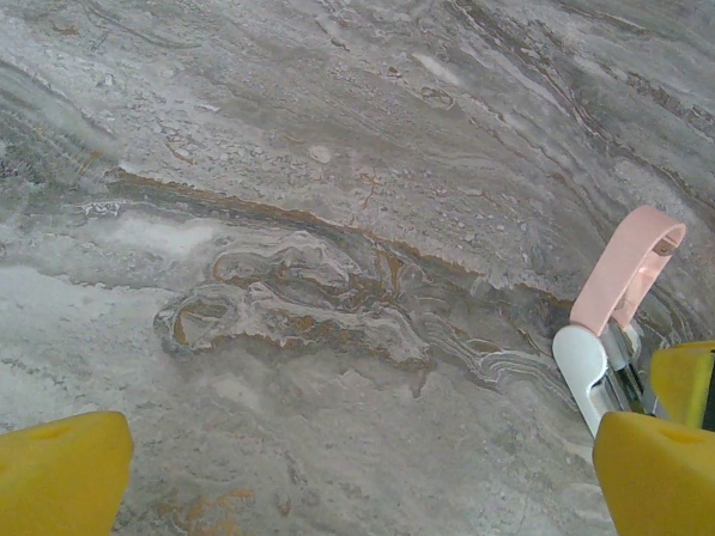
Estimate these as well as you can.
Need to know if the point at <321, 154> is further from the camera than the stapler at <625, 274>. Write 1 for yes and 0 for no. 1
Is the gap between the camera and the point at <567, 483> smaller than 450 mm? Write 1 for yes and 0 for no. 1
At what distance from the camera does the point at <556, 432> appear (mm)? approximately 200 mm
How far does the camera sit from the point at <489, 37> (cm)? approximately 32.3 cm
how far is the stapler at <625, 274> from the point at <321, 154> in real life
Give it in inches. approximately 5.5 in
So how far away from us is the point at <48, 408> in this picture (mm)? approximately 138 mm
